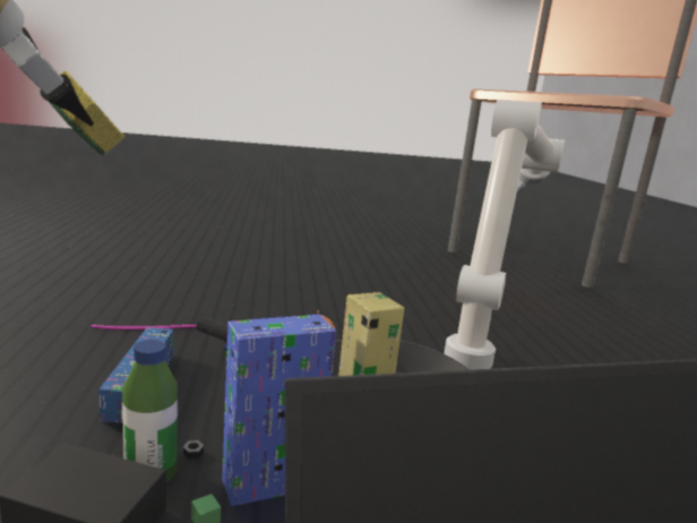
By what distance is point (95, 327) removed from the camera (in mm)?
858

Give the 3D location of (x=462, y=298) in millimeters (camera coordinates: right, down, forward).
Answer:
(176, 58, 847)

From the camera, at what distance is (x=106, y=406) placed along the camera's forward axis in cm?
61.5

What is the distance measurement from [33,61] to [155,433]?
381mm

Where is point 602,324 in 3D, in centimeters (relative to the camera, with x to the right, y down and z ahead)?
(52.1, 13.0, 113.5)

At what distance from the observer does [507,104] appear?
83.5 cm

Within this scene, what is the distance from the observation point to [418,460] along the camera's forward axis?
353mm

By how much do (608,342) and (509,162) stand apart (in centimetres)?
44.2

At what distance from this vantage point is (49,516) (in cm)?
42.6

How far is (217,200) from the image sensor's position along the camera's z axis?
6.659 ft

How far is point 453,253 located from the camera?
1.596 m

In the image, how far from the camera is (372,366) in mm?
528

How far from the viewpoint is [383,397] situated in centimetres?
34.7

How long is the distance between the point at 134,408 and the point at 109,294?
0.571m

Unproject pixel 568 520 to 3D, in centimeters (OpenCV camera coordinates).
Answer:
(15.5, 18.3, 38.6)

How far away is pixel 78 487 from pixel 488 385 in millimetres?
361

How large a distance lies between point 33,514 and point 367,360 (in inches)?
12.54
